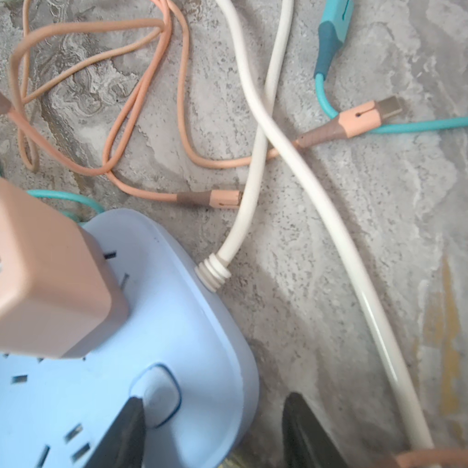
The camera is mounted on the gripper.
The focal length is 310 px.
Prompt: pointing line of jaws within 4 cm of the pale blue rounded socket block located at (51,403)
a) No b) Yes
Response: a

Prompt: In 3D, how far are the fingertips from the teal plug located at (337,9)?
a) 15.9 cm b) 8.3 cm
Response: a

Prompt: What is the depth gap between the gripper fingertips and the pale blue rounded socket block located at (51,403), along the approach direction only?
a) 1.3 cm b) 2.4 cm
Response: a

